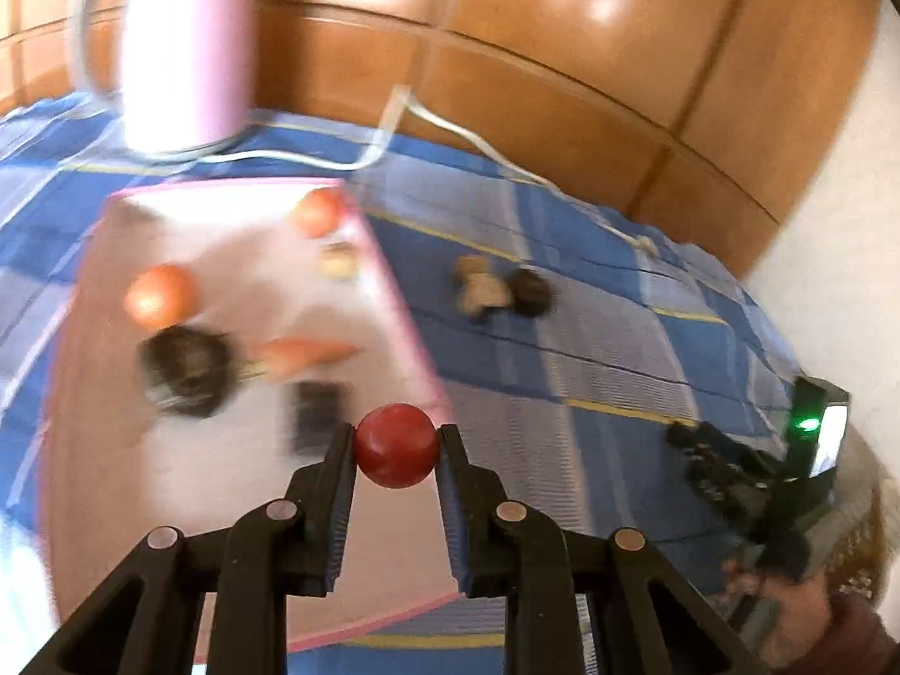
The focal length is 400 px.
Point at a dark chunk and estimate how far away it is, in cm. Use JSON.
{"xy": [318, 410], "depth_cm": 16.1}
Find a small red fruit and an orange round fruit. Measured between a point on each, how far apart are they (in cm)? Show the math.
Small red fruit: pixel (396, 453), depth ~ 10.3 cm
Orange round fruit: pixel (159, 295), depth ~ 17.9 cm
Offset in the image plane ~ 13.3 cm
Depth offset = 17.9 - 10.3 = 7.6 cm
Straight-line distance = sqrt(offset in the image plane**2 + depth offset**2) = sqrt(13.3**2 + 7.6**2) = 15.3 cm
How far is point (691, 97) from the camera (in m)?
0.378
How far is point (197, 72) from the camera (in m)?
0.274
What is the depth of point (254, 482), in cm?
16.4
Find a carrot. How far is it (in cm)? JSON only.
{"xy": [303, 351], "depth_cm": 20.1}
